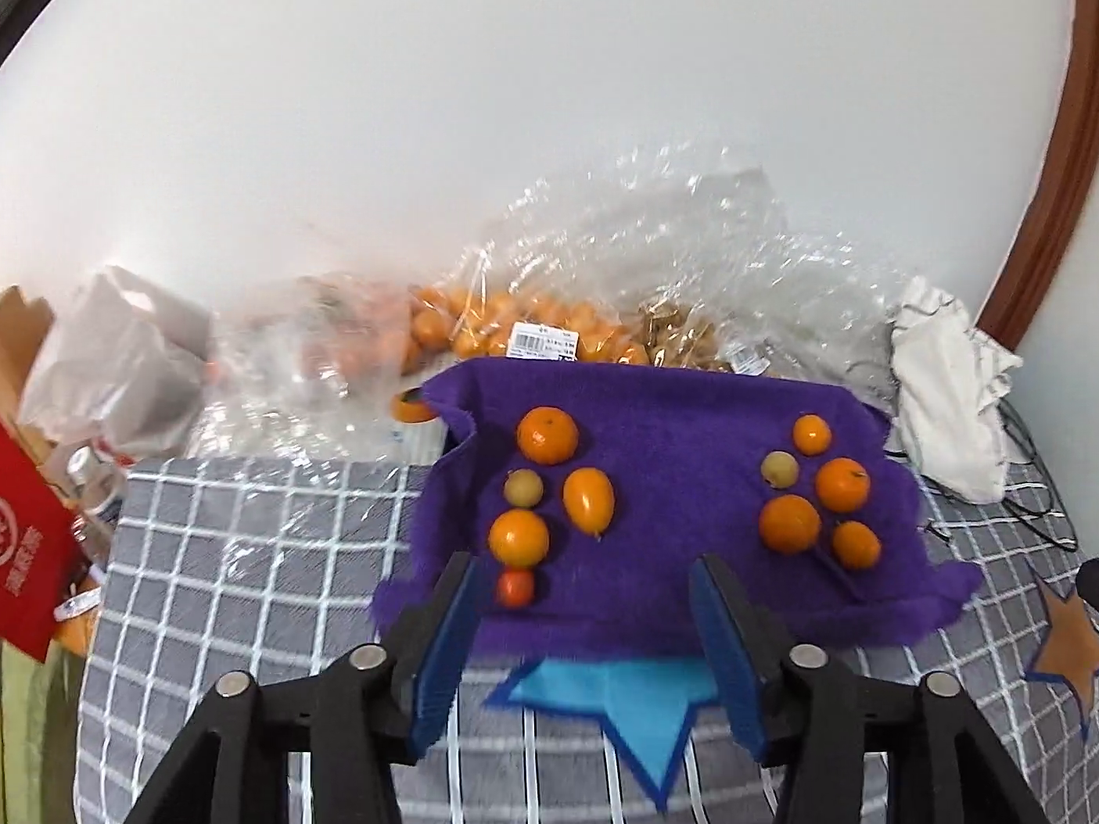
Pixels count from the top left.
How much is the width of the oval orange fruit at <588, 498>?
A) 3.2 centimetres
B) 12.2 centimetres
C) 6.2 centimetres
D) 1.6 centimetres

A

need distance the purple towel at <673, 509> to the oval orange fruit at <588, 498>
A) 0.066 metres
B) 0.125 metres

A

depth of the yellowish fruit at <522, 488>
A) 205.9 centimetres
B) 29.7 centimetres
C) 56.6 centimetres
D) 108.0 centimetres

B

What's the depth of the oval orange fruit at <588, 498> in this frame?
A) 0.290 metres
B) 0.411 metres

A

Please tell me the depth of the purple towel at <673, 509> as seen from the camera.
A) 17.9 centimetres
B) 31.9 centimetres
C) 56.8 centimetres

B

